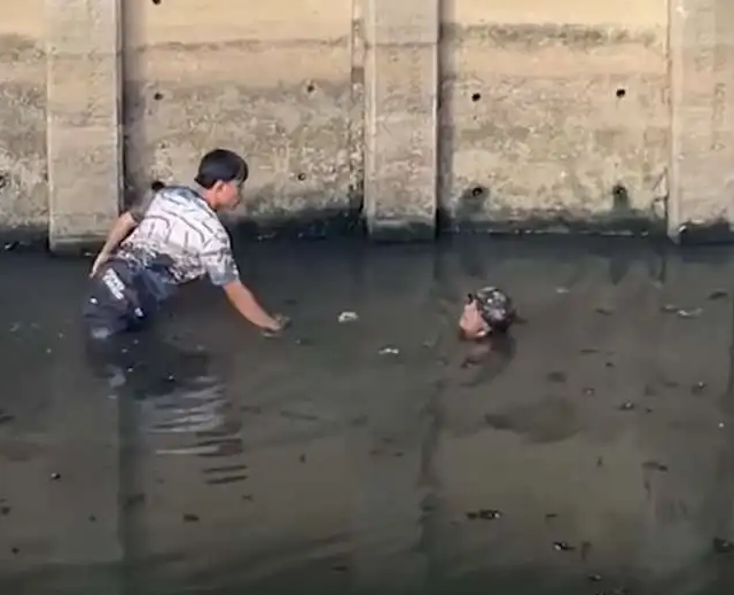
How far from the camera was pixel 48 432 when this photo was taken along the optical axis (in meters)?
7.49

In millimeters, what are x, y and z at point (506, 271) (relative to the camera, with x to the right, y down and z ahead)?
(745, -141, 10323)

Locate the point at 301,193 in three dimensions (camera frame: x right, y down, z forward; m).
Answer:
(-0.37, -0.59, 10.94)

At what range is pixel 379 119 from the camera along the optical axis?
1067cm

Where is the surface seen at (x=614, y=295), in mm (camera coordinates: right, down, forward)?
(1255, -12, 9815)

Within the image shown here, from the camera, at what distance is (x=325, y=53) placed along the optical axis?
1080 centimetres

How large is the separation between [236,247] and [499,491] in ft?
13.9

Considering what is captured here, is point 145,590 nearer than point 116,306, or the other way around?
point 145,590

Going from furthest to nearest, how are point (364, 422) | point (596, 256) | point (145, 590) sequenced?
point (596, 256)
point (364, 422)
point (145, 590)

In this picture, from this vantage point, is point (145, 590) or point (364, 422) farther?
point (364, 422)

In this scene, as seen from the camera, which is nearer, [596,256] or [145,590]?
[145,590]

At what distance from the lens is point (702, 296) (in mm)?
9814

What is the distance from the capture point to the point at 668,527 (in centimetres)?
657

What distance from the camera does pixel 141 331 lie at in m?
8.90

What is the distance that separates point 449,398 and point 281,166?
3.22m

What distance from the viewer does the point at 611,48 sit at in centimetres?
1100

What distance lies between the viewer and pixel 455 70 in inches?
431

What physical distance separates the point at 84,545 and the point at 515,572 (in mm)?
1420

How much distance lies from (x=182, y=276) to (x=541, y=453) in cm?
209

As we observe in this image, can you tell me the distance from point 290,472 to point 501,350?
1.89 meters

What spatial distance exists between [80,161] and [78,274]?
68 cm

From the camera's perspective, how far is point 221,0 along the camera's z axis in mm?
10620

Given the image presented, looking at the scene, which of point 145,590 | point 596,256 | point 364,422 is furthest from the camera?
point 596,256
